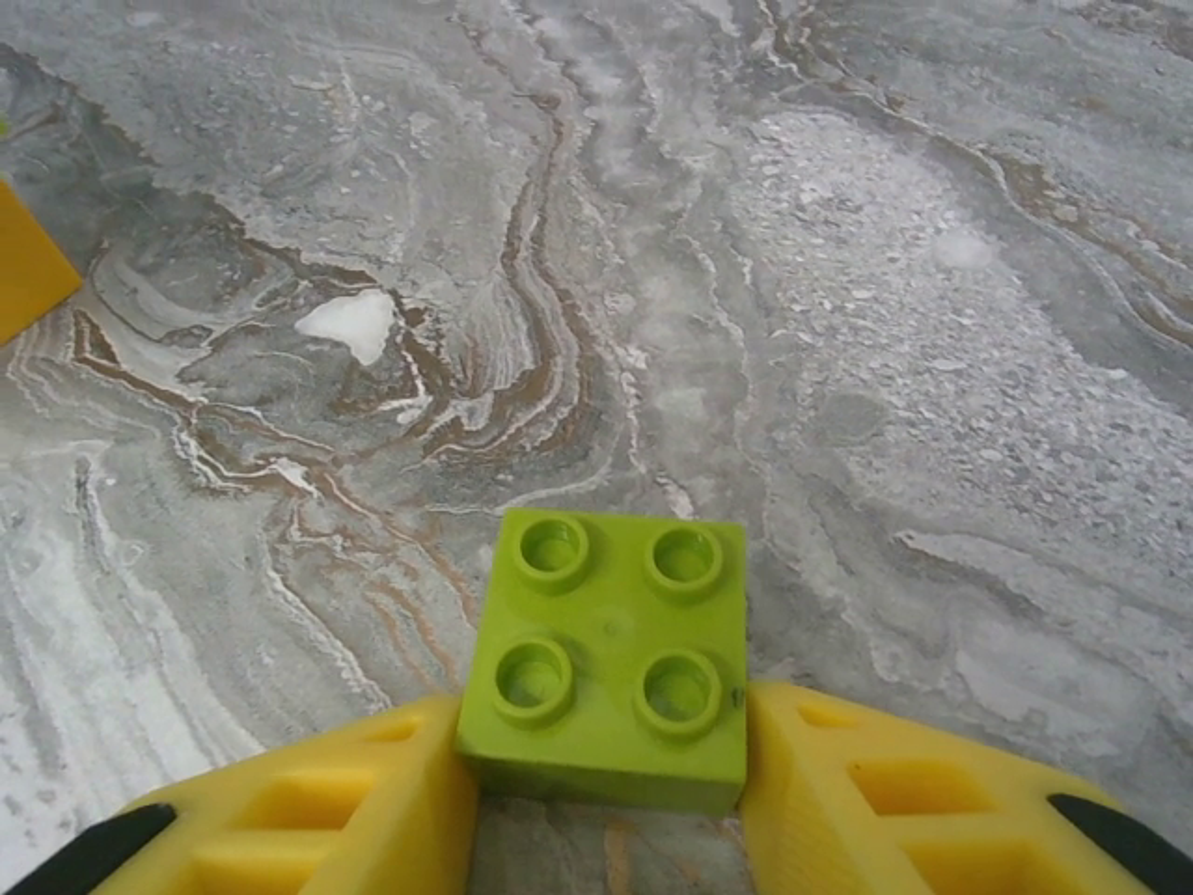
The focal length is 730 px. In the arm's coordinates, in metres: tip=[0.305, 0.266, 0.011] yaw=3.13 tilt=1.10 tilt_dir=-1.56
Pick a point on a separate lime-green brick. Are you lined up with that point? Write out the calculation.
Separate lime-green brick: pixel (606, 681)
Going straight down, the gripper lands at: (607, 724)
Gap right in the picture ~ 0.001 m
Gap up in the picture ~ 0.000 m
Picture right, in the arm's axes = (cos(yaw), sin(yaw)) = (cos(3.13), sin(3.13)) = (-1.000, 0.012)
Picture up, in the arm's axes = (-sin(yaw), cos(yaw)) = (-0.012, -1.000)
Move = gap right * picture right + gap up * picture up = 0.001 * (-1.000, 0.012) + 0.000 * (-0.012, -1.000) = (-0.001, 0.000) m
Target = tip + move = (0.305, 0.266) + (-0.001, 0.000) = (0.304, 0.266) m
Distance to move = sqrt((-0.001)**2 + 0.000**2) = 0.001 m
Lined up (within 0.02 m)? 0.001 < 0.02, so yes
